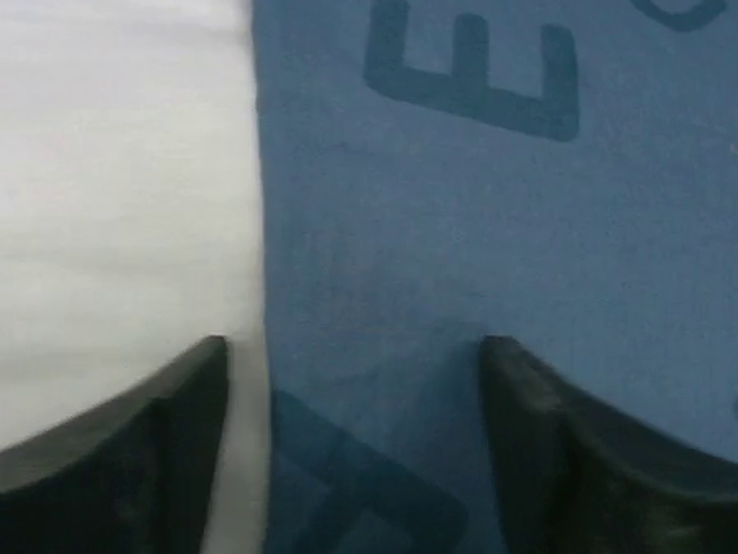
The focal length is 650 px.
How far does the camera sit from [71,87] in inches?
6.45

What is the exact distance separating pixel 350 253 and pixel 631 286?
0.075m

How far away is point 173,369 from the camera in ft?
0.392

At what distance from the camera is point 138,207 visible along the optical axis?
15.1cm

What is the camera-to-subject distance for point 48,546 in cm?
6.8

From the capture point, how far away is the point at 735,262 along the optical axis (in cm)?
18.4

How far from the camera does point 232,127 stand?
0.539 feet

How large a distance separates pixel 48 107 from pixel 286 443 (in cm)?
10.2

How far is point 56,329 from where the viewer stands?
138 mm

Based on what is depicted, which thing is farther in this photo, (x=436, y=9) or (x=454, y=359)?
(x=436, y=9)

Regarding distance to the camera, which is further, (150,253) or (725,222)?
(725,222)

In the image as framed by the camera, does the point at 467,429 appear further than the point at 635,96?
No

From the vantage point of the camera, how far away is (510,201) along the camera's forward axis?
0.548 feet

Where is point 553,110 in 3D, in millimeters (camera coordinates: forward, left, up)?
(185, -53, 48)

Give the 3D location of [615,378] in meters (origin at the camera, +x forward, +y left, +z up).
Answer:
(0.154, -0.059, -0.025)

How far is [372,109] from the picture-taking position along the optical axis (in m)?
0.174

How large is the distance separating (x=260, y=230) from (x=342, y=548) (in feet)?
0.238

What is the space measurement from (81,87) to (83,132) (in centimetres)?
1.5

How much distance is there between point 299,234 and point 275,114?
1.44 inches

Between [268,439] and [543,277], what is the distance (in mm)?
77

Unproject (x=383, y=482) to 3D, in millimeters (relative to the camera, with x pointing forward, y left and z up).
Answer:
(136, -3, -43)
